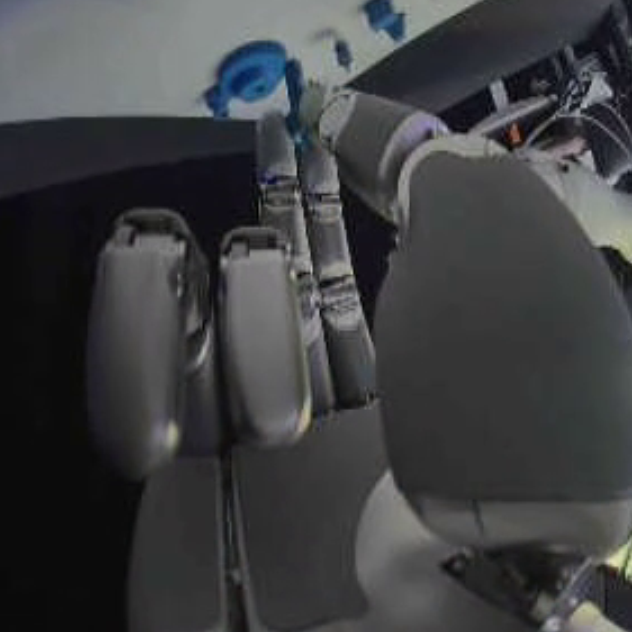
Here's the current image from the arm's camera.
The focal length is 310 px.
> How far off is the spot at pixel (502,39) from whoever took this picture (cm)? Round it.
30 cm.
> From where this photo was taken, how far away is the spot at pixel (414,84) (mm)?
387 mm.
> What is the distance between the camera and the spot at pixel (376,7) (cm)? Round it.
17 cm.
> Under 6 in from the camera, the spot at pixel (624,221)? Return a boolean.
False
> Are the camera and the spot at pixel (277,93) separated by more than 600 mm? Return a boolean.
False
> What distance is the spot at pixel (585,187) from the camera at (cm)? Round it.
32 cm.
